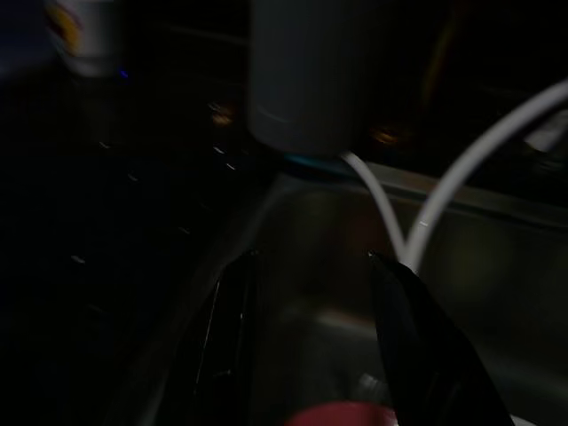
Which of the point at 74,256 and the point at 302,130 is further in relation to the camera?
the point at 302,130

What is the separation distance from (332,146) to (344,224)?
3.02 inches

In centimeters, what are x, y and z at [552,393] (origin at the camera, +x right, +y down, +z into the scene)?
(28.9, 19.9, 38.6)

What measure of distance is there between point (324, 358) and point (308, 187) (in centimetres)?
18.5

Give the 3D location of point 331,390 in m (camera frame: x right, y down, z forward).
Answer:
(0.048, 0.181, 0.357)

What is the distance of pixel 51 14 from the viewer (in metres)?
0.384

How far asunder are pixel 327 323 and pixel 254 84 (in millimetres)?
265

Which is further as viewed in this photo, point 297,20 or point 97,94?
point 97,94

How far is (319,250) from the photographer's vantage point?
0.368 metres

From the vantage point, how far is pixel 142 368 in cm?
16.5

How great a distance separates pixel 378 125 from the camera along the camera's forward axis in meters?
0.359

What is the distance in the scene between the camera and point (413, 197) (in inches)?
12.92

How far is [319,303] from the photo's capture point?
0.412 m

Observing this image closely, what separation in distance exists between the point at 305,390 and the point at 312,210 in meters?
0.179

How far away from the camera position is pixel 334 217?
13.73 inches

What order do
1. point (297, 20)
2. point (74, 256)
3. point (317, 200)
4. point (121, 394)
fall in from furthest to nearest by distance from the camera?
point (317, 200) → point (297, 20) → point (74, 256) → point (121, 394)

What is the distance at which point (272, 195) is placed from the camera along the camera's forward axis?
0.321 m

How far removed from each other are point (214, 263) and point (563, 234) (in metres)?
0.295

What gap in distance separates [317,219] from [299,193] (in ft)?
0.109

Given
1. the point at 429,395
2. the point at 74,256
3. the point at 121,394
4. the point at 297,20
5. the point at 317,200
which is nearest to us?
the point at 429,395

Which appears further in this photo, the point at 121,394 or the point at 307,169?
the point at 307,169

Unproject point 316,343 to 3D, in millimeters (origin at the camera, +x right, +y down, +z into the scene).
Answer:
(36, 147, 392)

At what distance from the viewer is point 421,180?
33.7cm
